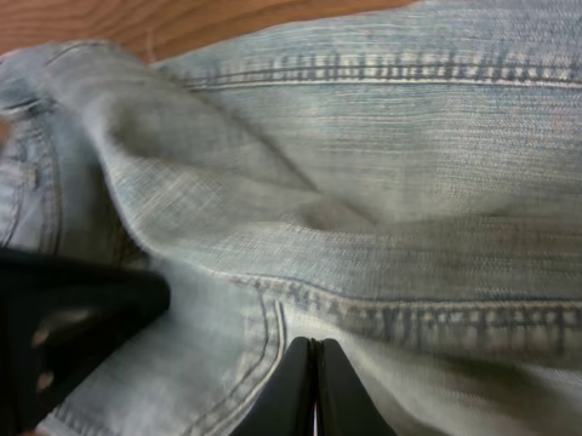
[request] Of pixel x=86, y=401 and pixel x=309, y=45, which is a longer way from the camera? Tell me briefly.
[reply] Pixel x=86, y=401 is farther.
[request] Of pixel x=452, y=59 and pixel x=224, y=212, which is a longer way from the camera? Tell me briefly.
[reply] Pixel x=224, y=212 is farther.
[request] Is pixel x=319, y=55 less than 0.1 meters out from the lens? Return a boolean.
[reply] False
[request] Pixel x=86, y=401 to pixel x=60, y=386, how far in m? Tell me briefly.
[reply] It's about 0.030 meters.
